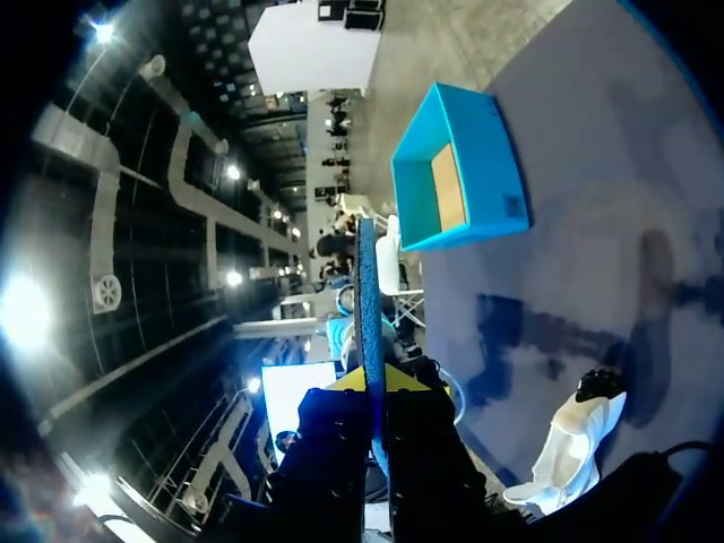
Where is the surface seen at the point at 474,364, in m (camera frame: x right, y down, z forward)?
(0.268, 0.240, 0.592)

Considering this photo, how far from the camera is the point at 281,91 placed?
4.263 m

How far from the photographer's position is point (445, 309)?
30.05 inches

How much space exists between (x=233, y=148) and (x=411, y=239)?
7418 millimetres

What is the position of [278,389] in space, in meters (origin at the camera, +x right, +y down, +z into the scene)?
(-0.819, 0.924, 1.697)

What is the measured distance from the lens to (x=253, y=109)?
4.963m

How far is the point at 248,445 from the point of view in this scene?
4.672m

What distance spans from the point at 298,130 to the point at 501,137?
24.844ft

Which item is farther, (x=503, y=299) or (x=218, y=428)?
(x=218, y=428)

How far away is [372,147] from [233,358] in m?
6.225

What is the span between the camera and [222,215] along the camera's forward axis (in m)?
5.242

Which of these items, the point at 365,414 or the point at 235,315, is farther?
the point at 235,315

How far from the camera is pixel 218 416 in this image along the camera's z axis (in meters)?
4.238

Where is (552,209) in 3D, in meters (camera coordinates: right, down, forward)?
(0.285, -0.112, 0.301)

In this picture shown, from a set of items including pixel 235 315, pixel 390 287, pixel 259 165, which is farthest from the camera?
pixel 259 165

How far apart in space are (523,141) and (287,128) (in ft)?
25.153

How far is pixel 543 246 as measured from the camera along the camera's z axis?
0.335m

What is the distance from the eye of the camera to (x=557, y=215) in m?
0.293

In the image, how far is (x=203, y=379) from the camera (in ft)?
13.560

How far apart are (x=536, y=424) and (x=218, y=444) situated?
267.81 inches

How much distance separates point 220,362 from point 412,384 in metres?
6.539

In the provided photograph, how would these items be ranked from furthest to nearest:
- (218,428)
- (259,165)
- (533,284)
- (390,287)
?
1. (259,165)
2. (218,428)
3. (390,287)
4. (533,284)

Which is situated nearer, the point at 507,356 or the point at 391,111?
the point at 507,356
